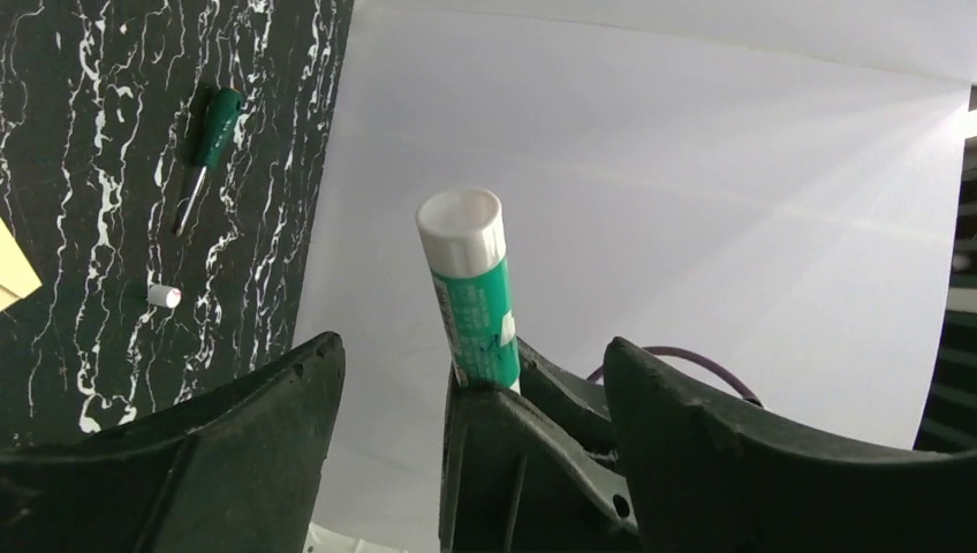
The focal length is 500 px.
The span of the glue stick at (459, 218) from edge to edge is 18 mm.
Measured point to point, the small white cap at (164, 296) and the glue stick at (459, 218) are 477 mm apart.
